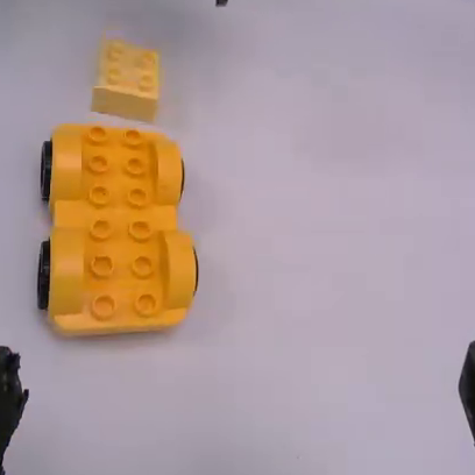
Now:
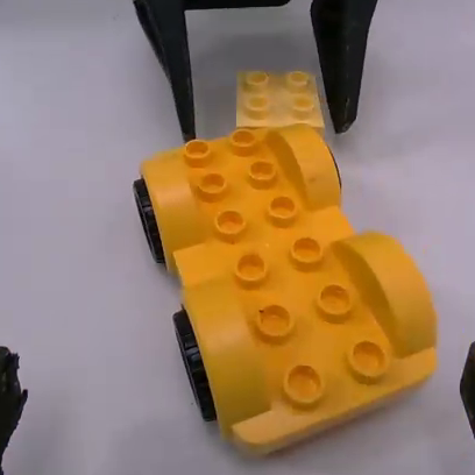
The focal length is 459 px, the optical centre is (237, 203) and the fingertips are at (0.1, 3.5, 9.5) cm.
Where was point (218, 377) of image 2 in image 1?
[56, 287]
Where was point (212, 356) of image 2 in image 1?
[56, 274]
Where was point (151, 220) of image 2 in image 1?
[48, 175]
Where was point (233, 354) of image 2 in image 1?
[69, 276]
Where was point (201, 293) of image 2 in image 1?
[64, 234]
